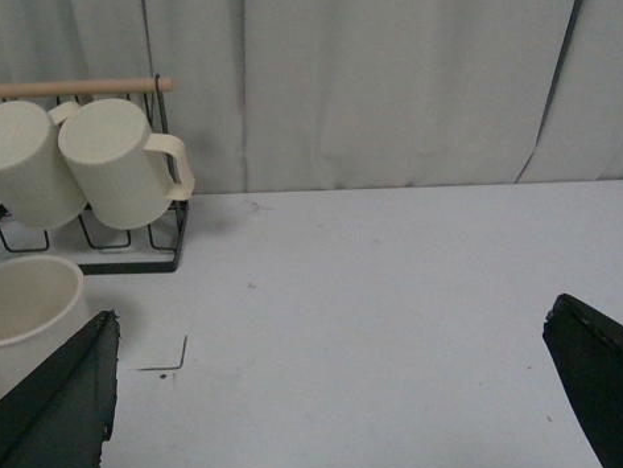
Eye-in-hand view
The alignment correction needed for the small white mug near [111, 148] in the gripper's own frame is 13.7 cm to the left and 11.1 cm down.
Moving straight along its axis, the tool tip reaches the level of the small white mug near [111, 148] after 31.1 cm.
